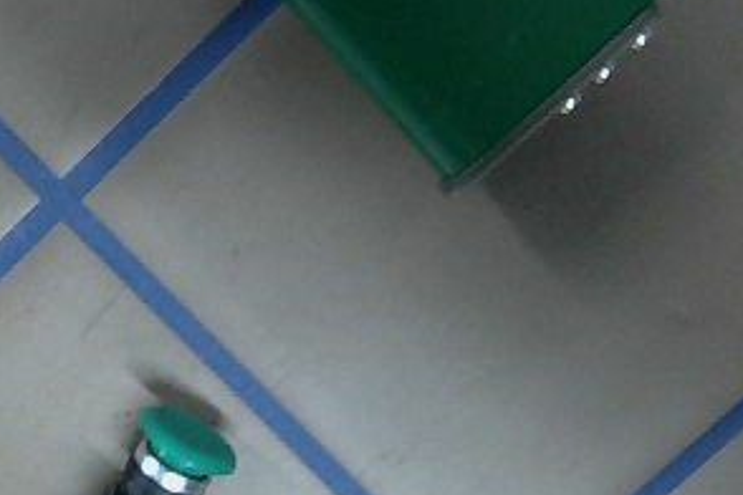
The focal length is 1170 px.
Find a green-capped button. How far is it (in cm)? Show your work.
Location: (188, 443)
Edges: (142, 422), (234, 468)
Size in the image = sqrt((234 - 142)^2 + (468 - 422)^2) = 103 px
True size: about 3.6 cm
Depth = focal length * true size / size in the image = 1170 * 3.6 / 103 = 40.9 cm
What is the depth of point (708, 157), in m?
0.433
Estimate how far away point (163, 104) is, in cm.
41.5
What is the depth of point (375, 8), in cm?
34.3
